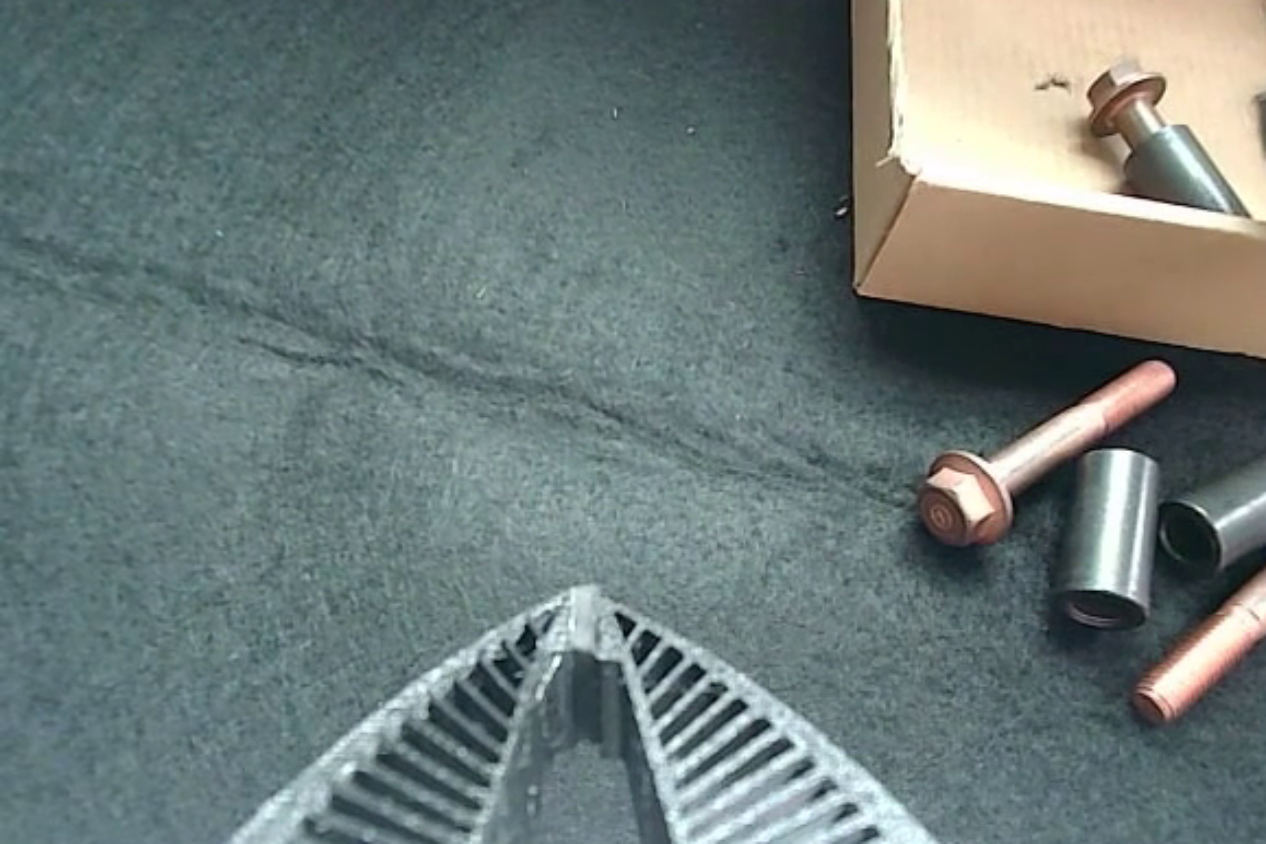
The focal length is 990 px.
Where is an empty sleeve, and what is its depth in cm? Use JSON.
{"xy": [1103, 536], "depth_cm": 20.9}
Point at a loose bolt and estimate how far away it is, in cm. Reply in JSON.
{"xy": [1052, 447], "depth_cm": 21.9}
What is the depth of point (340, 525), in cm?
19.2
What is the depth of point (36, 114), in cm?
22.4
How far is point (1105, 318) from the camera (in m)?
0.242
